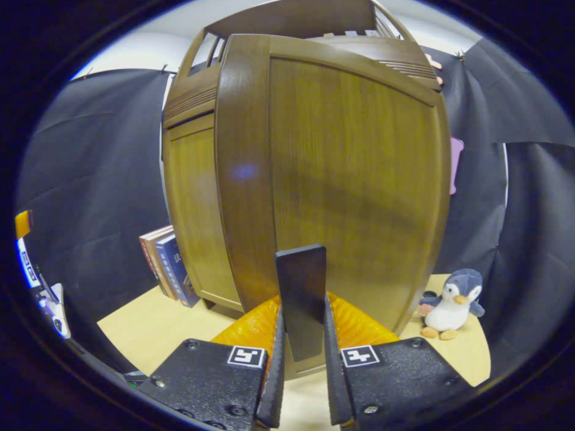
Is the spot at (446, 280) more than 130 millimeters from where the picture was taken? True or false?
True
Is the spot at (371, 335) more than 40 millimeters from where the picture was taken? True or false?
True
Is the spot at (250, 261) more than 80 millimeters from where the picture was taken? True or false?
True
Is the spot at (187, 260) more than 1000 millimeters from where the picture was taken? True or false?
False
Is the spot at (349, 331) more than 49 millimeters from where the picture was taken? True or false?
True
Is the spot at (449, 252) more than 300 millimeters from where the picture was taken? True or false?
True
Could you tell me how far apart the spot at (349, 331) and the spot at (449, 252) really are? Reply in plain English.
The distance of the spot at (349, 331) from the spot at (449, 252) is about 942 millimeters.
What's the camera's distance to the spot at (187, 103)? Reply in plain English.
In this image, the depth of the spot at (187, 103) is roughly 310 millimeters.
